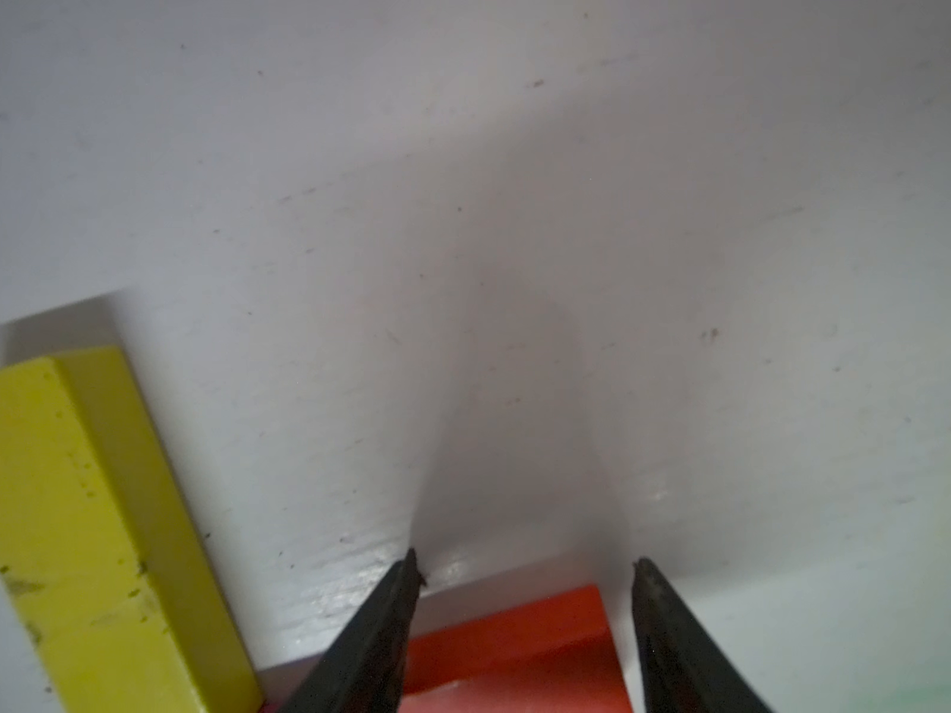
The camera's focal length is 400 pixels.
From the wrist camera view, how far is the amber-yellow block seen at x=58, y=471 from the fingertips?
Roughly 94 millimetres
